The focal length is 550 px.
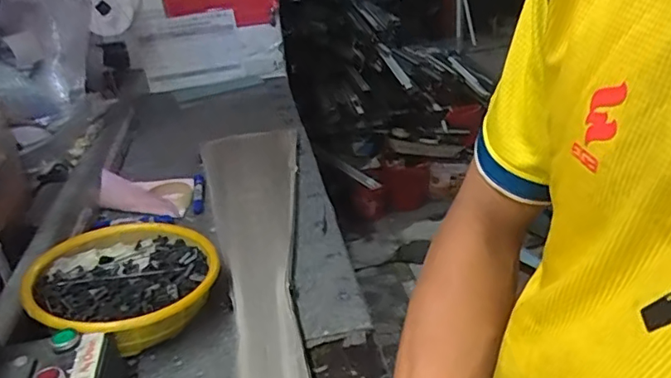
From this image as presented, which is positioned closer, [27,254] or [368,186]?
[27,254]

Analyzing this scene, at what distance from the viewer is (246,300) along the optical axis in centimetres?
73.4

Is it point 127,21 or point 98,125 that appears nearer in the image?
point 98,125

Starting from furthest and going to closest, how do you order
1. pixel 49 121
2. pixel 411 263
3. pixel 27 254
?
pixel 411 263 > pixel 49 121 > pixel 27 254

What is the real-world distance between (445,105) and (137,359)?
7.927ft

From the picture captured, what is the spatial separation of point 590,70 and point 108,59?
1447 millimetres

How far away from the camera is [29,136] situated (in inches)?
37.54

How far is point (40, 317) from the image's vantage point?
1.961 feet

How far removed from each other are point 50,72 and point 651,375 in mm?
1089

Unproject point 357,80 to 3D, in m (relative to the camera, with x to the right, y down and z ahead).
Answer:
(0.110, -0.539, 2.720)

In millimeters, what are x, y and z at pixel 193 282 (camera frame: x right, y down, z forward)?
(-182, 119, 698)

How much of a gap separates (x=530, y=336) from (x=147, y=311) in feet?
1.54

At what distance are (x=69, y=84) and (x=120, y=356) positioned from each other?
0.64 m

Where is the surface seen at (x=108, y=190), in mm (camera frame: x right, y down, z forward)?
(-407, 2, 975)

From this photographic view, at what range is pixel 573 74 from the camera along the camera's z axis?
27.1 cm

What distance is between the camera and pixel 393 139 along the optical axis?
269.9 cm

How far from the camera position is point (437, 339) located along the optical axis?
1.247 feet

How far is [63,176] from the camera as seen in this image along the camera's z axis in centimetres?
104.9

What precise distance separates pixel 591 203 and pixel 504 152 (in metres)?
0.11

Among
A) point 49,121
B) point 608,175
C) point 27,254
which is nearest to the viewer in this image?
point 608,175

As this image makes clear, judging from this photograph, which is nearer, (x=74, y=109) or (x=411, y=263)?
(x=74, y=109)

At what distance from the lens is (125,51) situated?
1.60 m

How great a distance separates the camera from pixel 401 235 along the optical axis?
2649 millimetres
